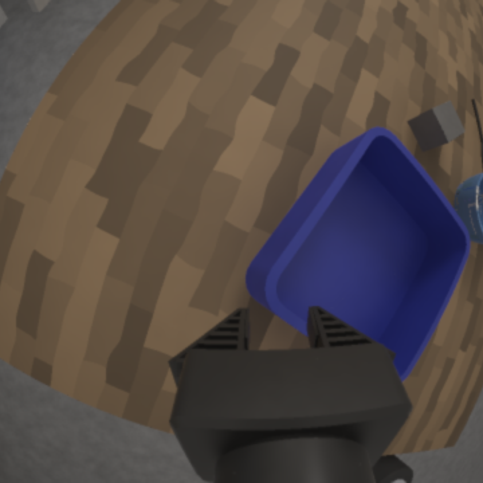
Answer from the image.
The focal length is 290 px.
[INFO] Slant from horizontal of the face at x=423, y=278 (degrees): 89
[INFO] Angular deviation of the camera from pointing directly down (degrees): 12
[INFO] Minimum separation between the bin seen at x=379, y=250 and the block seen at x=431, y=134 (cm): 7.9
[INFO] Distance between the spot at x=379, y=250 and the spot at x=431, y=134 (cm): 15.5
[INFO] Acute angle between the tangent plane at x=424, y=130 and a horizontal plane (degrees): 90
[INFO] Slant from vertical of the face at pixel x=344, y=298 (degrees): 90
